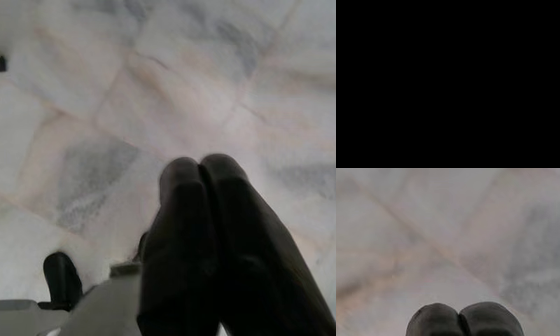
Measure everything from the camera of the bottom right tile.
the spot at (555, 290) camera range (centimeters)	63
the spot at (553, 181) camera range (centimeters)	65
the spot at (546, 310) camera range (centimeters)	63
the spot at (393, 292) camera range (centimeters)	64
the spot at (494, 280) camera range (centimeters)	63
the spot at (460, 216) camera range (centimeters)	65
dist the spot at (393, 292) to the spot at (460, 216) (centimeters)	19
